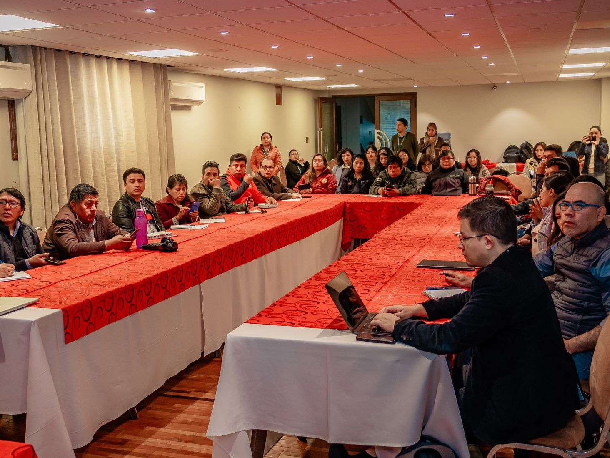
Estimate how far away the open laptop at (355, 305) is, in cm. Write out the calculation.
Endpoints: (338, 274), (391, 343)
Actual size ≈ 30.7 cm
Apparent size = √((391 - 338)² + (343 - 274)²) = 87 px
Focal length ≈ 630 px
Distance from the camera = focal length × actual size / apparent size = 630 × 30.7 / 87 = 222.3 cm
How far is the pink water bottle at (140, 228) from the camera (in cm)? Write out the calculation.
Endpoints: (140, 208), (141, 248)
Actual size ≈ 26.8 cm
Apparent size = √((141 - 140)² + (248 - 208)²) = 40 px
Distance from the camera = focal length × actual size / apparent size = 630 × 26.8 / 40 = 422.1 cm
